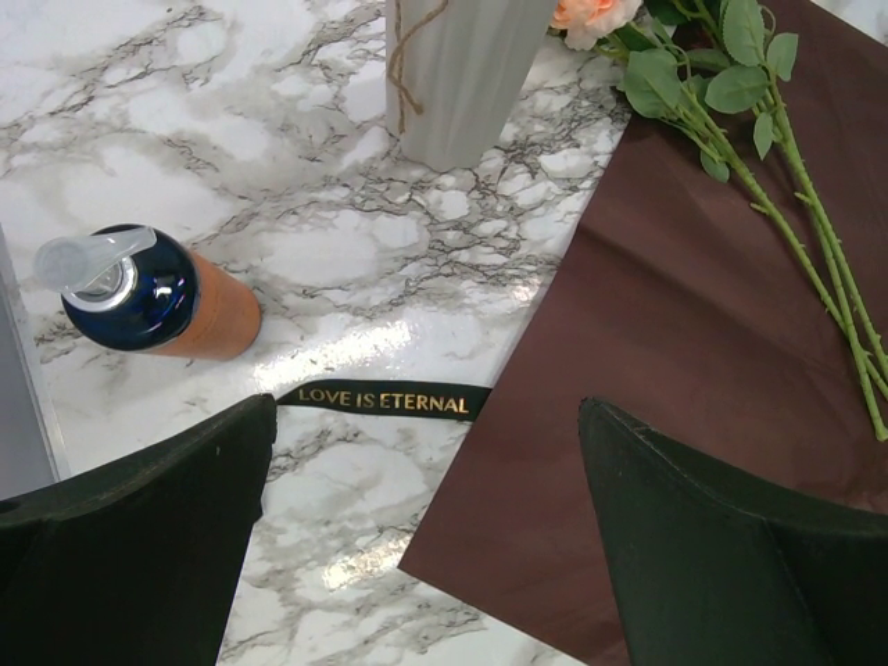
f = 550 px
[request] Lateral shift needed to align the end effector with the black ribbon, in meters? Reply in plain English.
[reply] The sideways correction needed to align the end effector with the black ribbon is 0.055 metres left.
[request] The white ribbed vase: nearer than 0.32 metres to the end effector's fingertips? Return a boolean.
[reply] True
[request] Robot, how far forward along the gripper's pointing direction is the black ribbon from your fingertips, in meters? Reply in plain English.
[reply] Only counting the approach direction, the black ribbon is forward of the fingertip plane by 0.123 metres.
